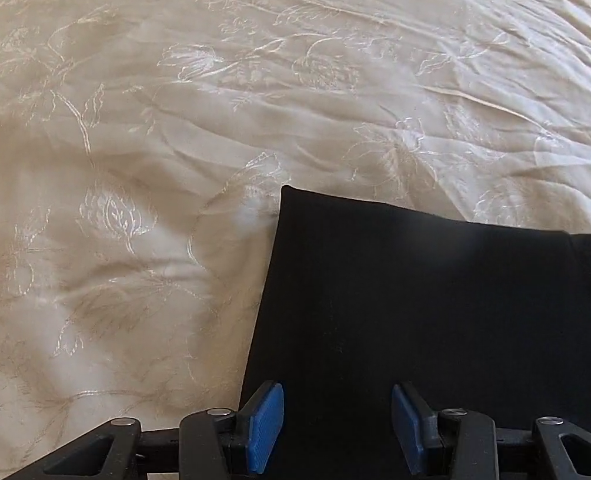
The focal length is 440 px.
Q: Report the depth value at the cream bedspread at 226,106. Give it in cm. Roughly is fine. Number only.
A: 30
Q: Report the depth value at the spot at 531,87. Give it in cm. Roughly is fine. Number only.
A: 37
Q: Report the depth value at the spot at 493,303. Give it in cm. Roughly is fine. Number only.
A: 22
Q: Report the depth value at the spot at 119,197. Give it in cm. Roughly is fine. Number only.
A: 26
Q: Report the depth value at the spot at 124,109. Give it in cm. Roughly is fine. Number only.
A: 30
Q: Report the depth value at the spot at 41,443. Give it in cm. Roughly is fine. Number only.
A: 18
